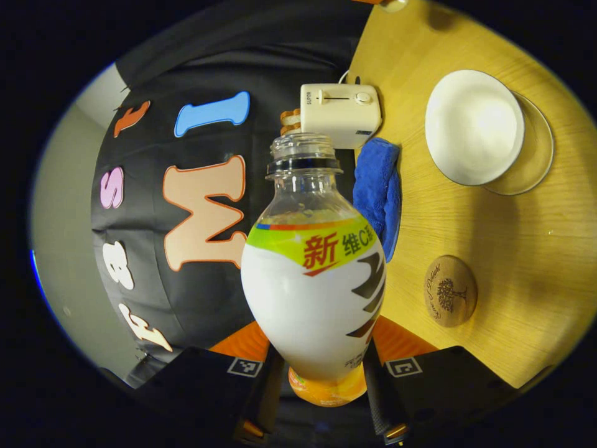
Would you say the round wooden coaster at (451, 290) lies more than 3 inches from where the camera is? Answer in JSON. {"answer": true}
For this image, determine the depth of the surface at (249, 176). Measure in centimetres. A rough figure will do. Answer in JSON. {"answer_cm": 60}
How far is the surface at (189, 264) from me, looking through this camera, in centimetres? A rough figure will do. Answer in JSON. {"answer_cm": 61}
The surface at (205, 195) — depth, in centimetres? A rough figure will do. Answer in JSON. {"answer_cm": 59}
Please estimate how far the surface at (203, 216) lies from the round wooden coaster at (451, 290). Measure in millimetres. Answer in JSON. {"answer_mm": 659}
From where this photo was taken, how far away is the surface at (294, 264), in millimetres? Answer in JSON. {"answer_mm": 65}
